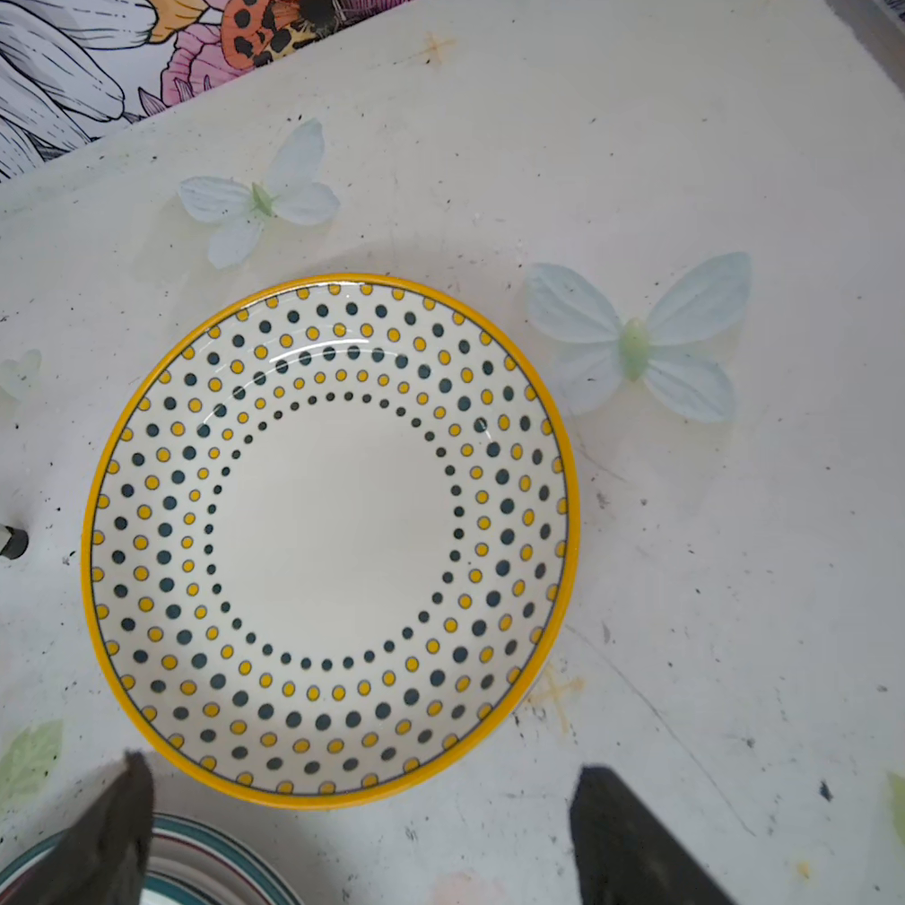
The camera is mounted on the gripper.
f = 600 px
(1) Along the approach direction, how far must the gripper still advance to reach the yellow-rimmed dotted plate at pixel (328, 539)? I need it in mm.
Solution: 169 mm.
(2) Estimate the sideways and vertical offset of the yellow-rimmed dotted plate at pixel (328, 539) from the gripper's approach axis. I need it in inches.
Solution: Left 0.7 in / down 2.8 in.
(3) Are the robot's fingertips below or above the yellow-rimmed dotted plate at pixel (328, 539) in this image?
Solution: Below.
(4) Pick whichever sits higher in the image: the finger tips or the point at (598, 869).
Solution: The finger tips.
